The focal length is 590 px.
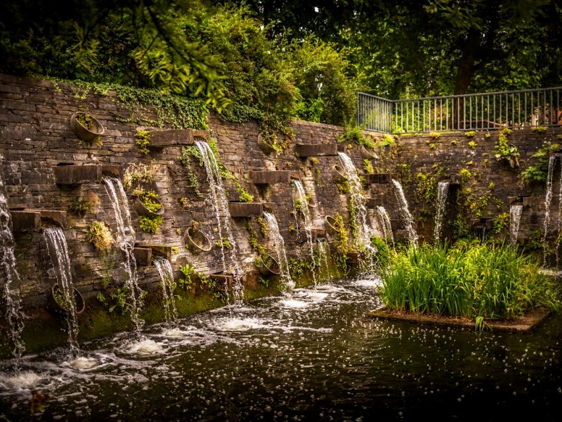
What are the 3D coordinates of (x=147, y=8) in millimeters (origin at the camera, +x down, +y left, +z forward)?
(-947, 625, 2768)

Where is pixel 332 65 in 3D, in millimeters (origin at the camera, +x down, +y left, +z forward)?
(-3719, -1325, 15230)

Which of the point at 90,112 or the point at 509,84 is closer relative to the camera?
the point at 90,112

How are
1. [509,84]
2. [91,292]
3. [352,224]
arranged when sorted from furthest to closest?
[509,84] → [352,224] → [91,292]

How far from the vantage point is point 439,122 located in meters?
19.2

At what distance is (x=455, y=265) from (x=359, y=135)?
7.53 m

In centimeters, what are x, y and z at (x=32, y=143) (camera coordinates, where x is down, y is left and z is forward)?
(-87, 321, 762)

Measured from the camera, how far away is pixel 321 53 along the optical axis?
14897 millimetres

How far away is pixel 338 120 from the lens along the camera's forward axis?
619 inches

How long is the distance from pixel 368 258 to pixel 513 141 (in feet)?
18.2

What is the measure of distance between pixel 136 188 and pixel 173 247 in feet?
3.80

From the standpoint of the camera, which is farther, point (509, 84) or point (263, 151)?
point (509, 84)

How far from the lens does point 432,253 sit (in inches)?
371

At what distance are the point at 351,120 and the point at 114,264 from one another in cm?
923

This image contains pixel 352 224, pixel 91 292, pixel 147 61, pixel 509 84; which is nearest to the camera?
pixel 147 61

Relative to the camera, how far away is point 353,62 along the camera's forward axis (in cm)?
2330

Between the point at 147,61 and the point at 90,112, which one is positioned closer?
the point at 147,61

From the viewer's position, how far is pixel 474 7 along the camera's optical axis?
3.66 metres

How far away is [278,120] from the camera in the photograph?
12.7 metres

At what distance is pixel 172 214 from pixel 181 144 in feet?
4.25

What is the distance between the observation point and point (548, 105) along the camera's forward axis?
22.0 m

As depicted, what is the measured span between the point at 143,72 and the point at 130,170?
73.5 inches

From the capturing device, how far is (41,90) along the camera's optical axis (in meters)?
7.83
